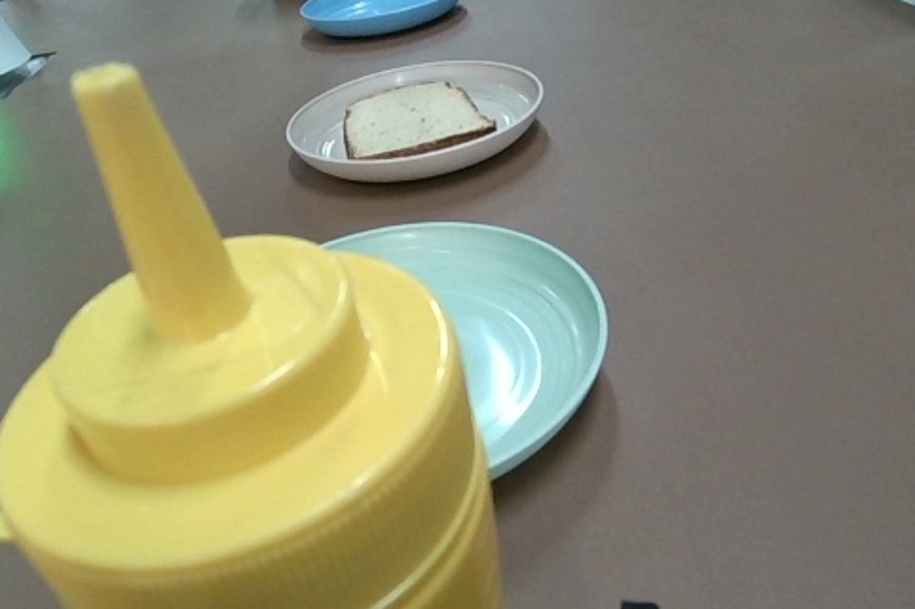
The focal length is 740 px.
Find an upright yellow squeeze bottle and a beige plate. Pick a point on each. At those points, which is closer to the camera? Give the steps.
Upright yellow squeeze bottle: pixel (264, 537), depth ≈ 7.6 cm
Beige plate: pixel (502, 129), depth ≈ 54.0 cm
Compare the depths: 7.6 < 54.0
Closer to the camera: upright yellow squeeze bottle
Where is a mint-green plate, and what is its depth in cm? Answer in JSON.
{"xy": [521, 329], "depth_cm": 35.3}
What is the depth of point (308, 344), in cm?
8.2
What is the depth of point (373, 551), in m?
0.082
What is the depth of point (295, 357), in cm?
8.1
